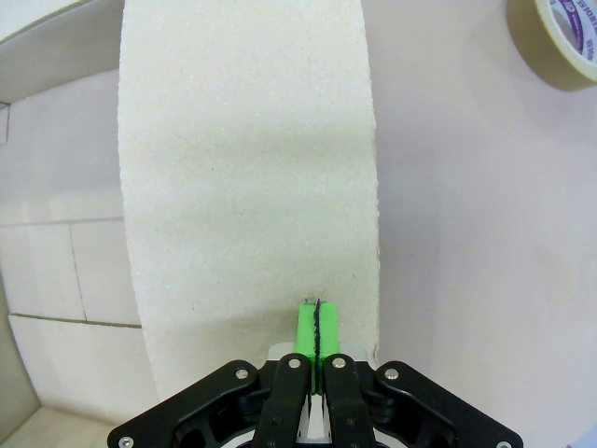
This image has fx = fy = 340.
farther one between the surface at 425,423 and the surface at 411,126	the surface at 411,126
farther one between the surface at 48,59 and the surface at 486,17	the surface at 486,17
depth reading for the surface at 421,68	0.227 m
the surface at 466,290 depth	0.251 m
Euclidean distance the surface at 466,290 to the surface at 486,17	0.237 m
depth reading for the surface at 65,207	0.247 m
